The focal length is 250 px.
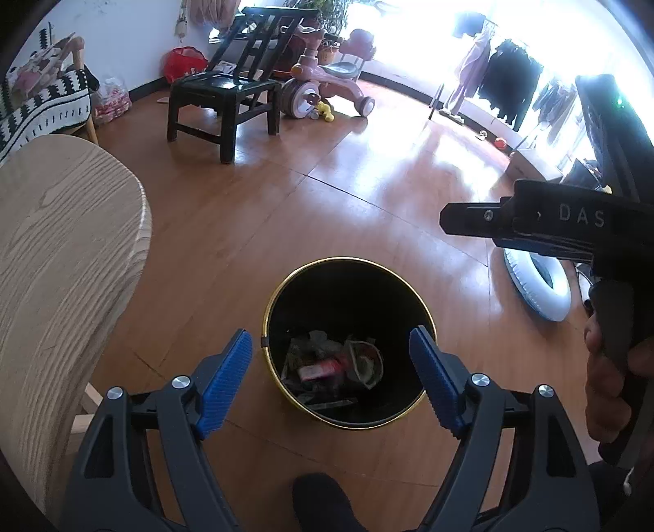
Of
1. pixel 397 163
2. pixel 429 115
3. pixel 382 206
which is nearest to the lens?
pixel 382 206

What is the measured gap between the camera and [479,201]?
3.921 feet

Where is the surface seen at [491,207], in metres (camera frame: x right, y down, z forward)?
(0.082, -0.029, 0.105)

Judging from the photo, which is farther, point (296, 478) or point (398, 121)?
point (398, 121)

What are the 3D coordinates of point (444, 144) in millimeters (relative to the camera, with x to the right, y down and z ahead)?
(877, -902, 1588)

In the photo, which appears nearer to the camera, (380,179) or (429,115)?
(380,179)

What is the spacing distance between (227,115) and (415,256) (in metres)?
0.818

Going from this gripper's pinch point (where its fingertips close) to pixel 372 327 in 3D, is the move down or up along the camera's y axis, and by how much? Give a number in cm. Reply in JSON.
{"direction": "down", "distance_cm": 8.9}

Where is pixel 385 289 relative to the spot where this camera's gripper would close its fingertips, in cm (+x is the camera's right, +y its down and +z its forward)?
(9.5, 0.6, 27.4)

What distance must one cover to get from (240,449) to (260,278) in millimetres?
412

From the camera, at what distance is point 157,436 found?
0.340 m

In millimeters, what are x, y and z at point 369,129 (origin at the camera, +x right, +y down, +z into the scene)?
(249, -817, 1350)

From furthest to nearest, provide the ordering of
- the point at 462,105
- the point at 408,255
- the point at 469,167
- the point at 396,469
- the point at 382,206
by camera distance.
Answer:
the point at 462,105, the point at 469,167, the point at 382,206, the point at 408,255, the point at 396,469

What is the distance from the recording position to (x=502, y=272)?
2.910 feet

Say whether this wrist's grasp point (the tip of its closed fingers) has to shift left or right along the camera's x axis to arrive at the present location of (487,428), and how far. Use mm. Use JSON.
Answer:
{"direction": "right", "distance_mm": 46}

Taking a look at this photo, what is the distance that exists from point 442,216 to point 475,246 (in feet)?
3.167

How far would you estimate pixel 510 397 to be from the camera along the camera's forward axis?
2.40 inches

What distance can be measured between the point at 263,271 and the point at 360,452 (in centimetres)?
49.8

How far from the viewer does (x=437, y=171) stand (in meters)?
1.243

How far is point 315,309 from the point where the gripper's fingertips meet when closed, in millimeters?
361

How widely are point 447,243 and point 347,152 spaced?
2.023 feet

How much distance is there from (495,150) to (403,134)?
5.077 feet

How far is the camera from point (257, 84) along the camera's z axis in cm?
75.4

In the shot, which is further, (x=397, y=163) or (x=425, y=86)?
(x=425, y=86)

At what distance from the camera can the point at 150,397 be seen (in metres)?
0.063

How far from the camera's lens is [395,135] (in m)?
1.391

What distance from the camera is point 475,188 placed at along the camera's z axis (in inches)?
50.40
